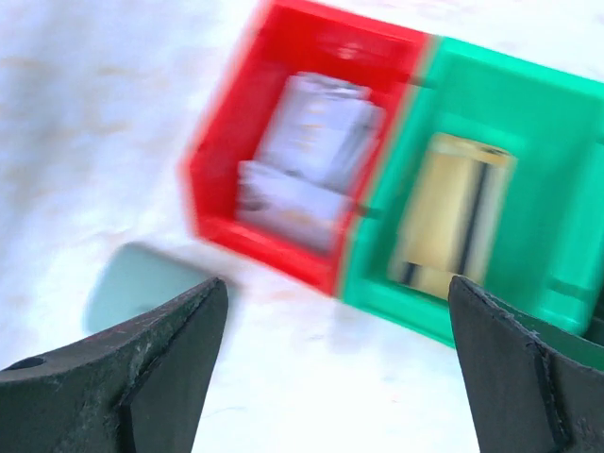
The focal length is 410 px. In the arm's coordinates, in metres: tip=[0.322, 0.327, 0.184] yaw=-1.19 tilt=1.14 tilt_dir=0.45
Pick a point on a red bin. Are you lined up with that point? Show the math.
Red bin: at (308, 37)
Where the gripper would land if it went straight down: (368, 310)
Offset right in the image ≈ -0.040 m
Offset up in the image ≈ 0.193 m
Image right, in the arm's axes = (cos(yaw), sin(yaw)) = (cos(-1.19), sin(-1.19)) = (0.372, -0.928)
Image up, in the arm's axes = (-sin(yaw), cos(yaw)) = (0.928, 0.372)
Move = offset right × image right + offset up × image up = -0.040 × (0.372, -0.928) + 0.193 × (0.928, 0.372) = (0.164, 0.109) m
New position = tip + move = (0.322, 0.327) + (0.164, 0.109) = (0.486, 0.436) m
Distance to move = √(0.164² + 0.109²) = 0.197 m
Lined up (within 0.02 m)? 0.197 ≥ 0.02, so no
